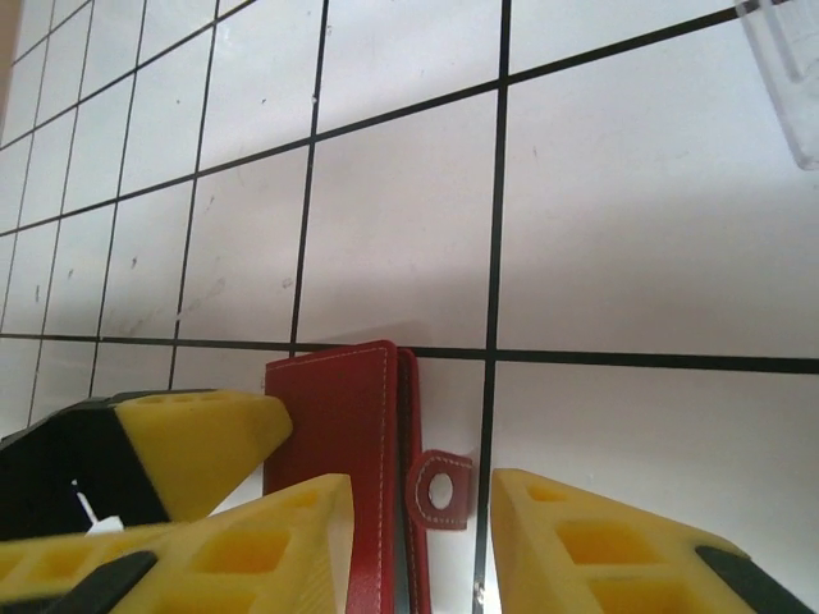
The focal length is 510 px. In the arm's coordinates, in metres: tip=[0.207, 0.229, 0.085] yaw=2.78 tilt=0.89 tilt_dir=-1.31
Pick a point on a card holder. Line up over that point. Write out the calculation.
Card holder: pixel (337, 461)
Where the gripper would land: (566, 468)
Gap right in the image ≈ -0.079 m
Gap up in the image ≈ 0.002 m
Image right, in the arm's axes = (cos(yaw), sin(yaw)) = (cos(2.78), sin(2.78)) = (-0.935, 0.354)
Image up, in the arm's axes = (-sin(yaw), cos(yaw)) = (-0.354, -0.935)
Move = gap right * image right + gap up * image up = -0.079 * (-0.935, 0.354) + 0.002 * (-0.354, -0.935) = (0.073, -0.030) m
New position = tip + move = (0.207, 0.229) + (0.073, -0.030) = (0.280, 0.199) m
Length of the move = sqrt(0.073^2 + (-0.030)^2) = 0.079 m
Lined up before the move (within 0.02 m)? 0.079 >= 0.02, so no
